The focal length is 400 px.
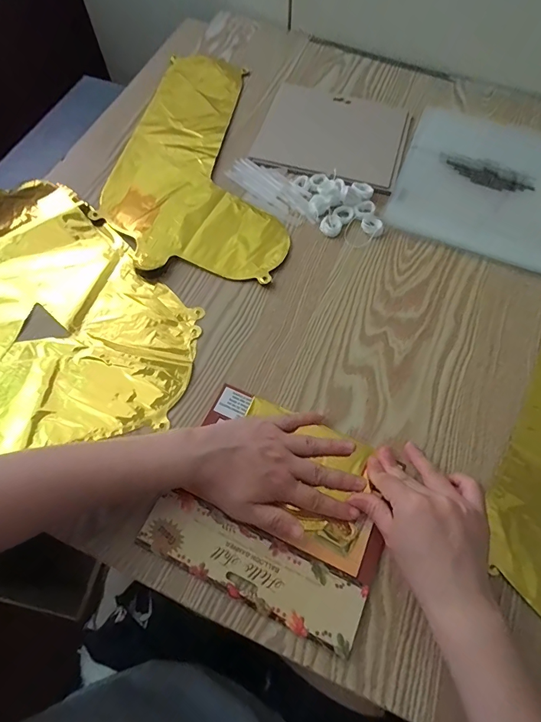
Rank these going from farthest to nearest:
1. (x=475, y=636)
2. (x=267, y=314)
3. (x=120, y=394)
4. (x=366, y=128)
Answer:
1. (x=366, y=128)
2. (x=267, y=314)
3. (x=120, y=394)
4. (x=475, y=636)

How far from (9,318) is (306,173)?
0.40 metres

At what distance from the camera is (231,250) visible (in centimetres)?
47.8

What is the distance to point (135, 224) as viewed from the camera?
492 mm

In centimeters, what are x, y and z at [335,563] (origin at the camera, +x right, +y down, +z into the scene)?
(5.5, 17.1, 33.4)

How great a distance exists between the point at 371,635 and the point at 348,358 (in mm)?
245

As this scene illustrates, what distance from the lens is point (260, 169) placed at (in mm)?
534

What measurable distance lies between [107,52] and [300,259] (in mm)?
895

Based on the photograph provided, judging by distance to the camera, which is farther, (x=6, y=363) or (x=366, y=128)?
(x=366, y=128)

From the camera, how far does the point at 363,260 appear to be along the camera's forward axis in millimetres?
480

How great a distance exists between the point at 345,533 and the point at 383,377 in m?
0.16

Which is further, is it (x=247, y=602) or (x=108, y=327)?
(x=108, y=327)

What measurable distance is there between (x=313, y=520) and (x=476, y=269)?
349 millimetres

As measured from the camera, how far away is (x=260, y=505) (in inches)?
12.91

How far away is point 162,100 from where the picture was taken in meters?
0.60

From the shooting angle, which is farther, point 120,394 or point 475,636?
point 120,394

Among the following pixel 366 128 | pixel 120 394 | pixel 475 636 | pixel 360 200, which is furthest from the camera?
pixel 366 128

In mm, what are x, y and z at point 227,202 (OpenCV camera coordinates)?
(-55, -205, 512)

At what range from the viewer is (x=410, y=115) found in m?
0.60

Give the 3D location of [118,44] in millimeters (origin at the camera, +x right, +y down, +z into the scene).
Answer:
(-381, -795, 994)

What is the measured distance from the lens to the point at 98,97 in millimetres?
661

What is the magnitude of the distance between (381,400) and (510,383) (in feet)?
0.45

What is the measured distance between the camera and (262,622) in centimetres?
31.7
